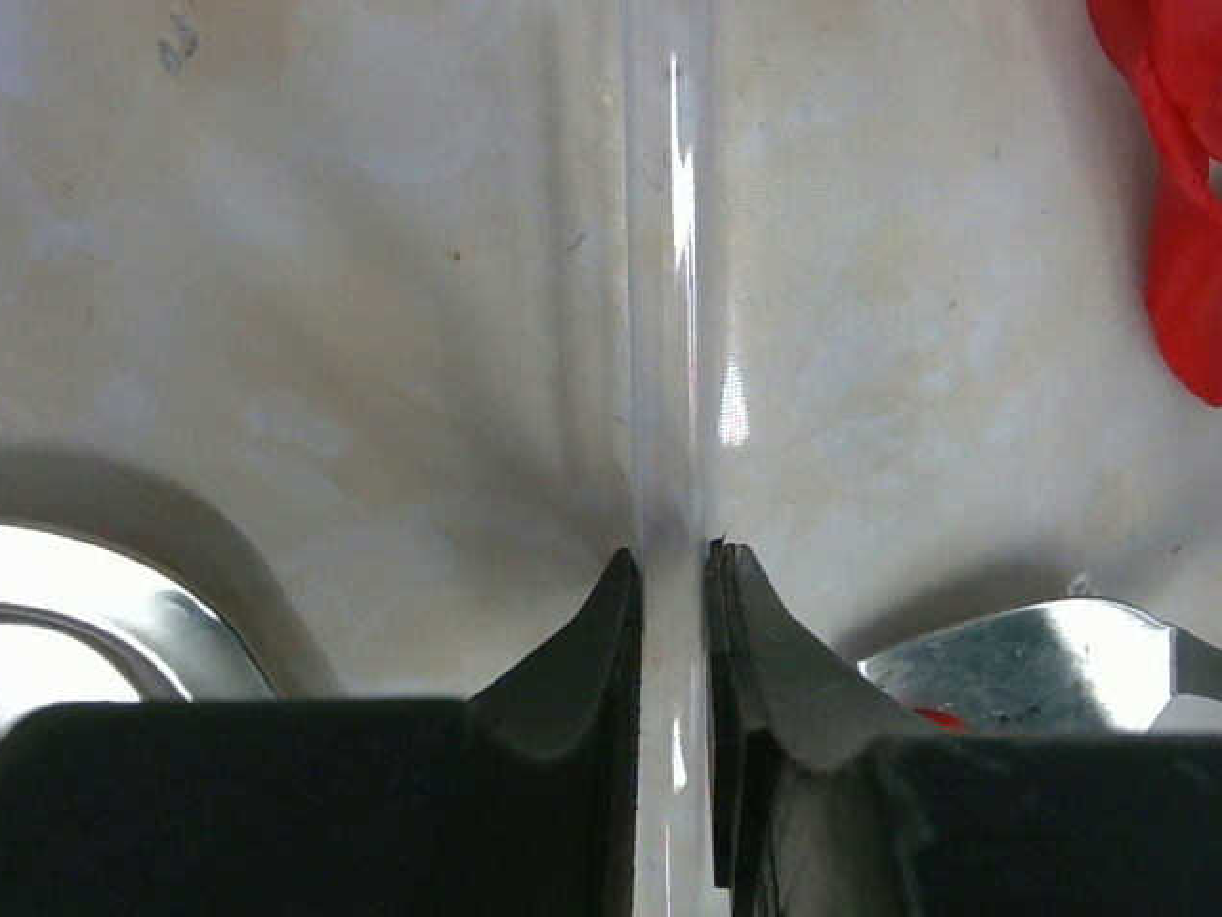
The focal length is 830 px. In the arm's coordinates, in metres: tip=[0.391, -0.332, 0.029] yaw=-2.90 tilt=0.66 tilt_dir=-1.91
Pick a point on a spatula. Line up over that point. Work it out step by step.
Spatula: at (1070, 663)
Going straight down, the gripper lands at: (672, 549)
Offset right in the picture ≈ 0.090 m
Offset up in the picture ≈ -0.038 m
Picture right, in the arm's axes = (cos(yaw), sin(yaw)) = (cos(-2.90), sin(-2.90)) = (-0.971, -0.239)
Picture up, in the arm's axes = (-sin(yaw), cos(yaw)) = (0.239, -0.971)
Move = offset right × picture right + offset up × picture up = 0.090 × (-0.971, -0.239) + (-0.038) × (0.239, -0.971) = (-0.096, 0.015) m
New position = tip + move = (0.391, -0.332) + (-0.096, 0.015) = (0.295, -0.317) m
Length of the move = √((-0.096)² + 0.015²) = 0.097 m
Already lined up (within 0.02 m)? 0.097 ≥ 0.02, so no
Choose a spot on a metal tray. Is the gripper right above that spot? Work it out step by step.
Metal tray: at (23, 619)
Going straight down, the gripper lands at: (672, 549)
Offset right in the picture ≈ -0.099 m
Offset up in the picture ≈ 0.009 m (measured parallel to the ground, though from here the point appears below the landing spot)
Picture right, in the arm's axes = (cos(yaw), sin(yaw)) = (cos(-2.90), sin(-2.90)) = (-0.971, -0.239)
Picture up, in the arm's axes = (-sin(yaw), cos(yaw)) = (0.239, -0.971)
Move = offset right × picture right + offset up × picture up = -0.099 × (-0.971, -0.239) + 0.009 × (0.239, -0.971) = (0.098, 0.015) m
New position = tip + move = (0.391, -0.332) + (0.098, 0.015) = (0.489, -0.317) m
Length of the move = √(0.098² + 0.015²) = 0.099 m
Lined up (within 0.02 m)? 0.099 ≥ 0.02, so no
